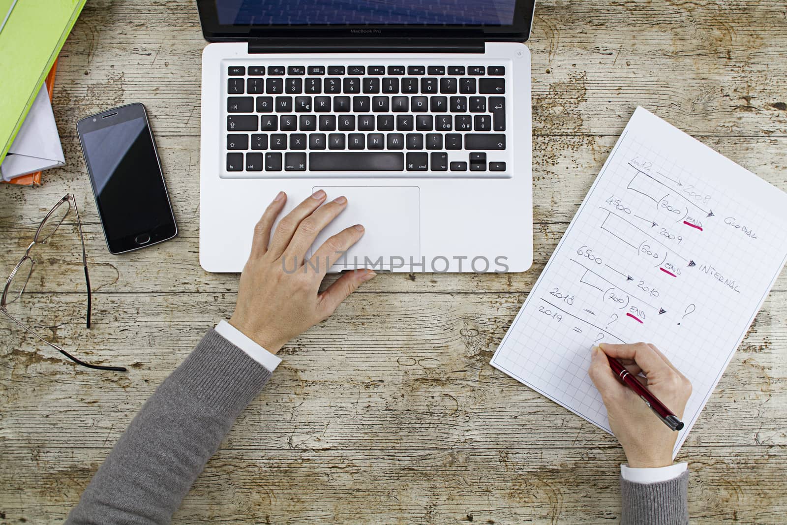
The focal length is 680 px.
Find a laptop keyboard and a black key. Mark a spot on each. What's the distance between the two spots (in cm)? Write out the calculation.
Laptop keyboard: at (366, 120), depth: about 66.8 cm
Black key: at (356, 161), depth: about 66.4 cm
Gap in the image plane: about 4.2 cm
Depth gap = 66.8 - 66.4 = 0.4 cm
Straight-line distance = sqrt(gap in the image plane^2 + depth gap^2) = sqrt(4.2^2 + 0.4^2) = 4.2 cm
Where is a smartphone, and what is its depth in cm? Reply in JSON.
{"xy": [127, 178], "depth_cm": 68.6}
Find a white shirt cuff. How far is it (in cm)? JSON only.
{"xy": [651, 473], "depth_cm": 64.4}
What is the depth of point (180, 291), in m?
0.690
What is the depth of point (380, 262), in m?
0.663
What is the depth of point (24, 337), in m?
0.686
